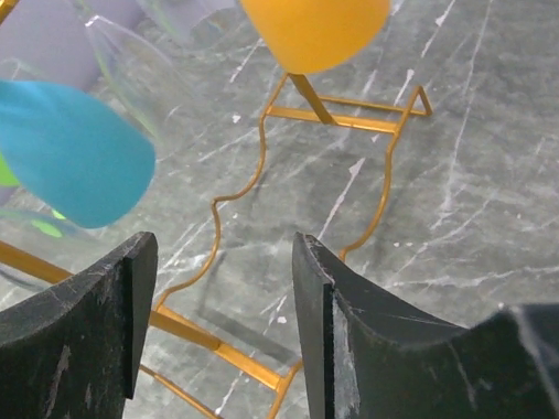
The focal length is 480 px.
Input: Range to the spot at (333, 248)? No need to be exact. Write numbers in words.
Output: four hundred forty-nine millimetres
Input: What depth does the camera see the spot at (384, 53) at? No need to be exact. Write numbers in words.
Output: five hundred twenty-nine millimetres
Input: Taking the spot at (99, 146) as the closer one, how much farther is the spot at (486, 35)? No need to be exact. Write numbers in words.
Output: one hundred seventy-eight millimetres
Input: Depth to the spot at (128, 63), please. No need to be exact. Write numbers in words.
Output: three hundred forty-eight millimetres
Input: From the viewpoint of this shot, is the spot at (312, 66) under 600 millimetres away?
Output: yep
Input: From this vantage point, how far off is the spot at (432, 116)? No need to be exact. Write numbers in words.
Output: four hundred sixty-nine millimetres
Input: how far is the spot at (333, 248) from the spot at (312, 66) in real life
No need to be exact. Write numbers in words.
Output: one hundred ninety-nine millimetres
